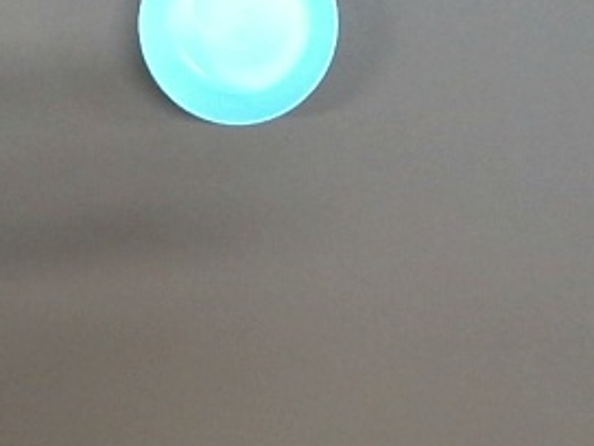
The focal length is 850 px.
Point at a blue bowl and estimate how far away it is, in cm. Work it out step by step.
Position in the image: (239, 7)
Edges: (140, 24), (337, 24)
Apparent size = 337 - 140 = 197 px
Real size ≈ 12.3 cm
Distance = focal length · real size / apparent size = 850 · 12.3 / 197 = 53.1 cm
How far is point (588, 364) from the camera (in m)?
0.605
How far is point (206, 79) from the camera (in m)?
0.553
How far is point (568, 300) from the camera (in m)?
0.592
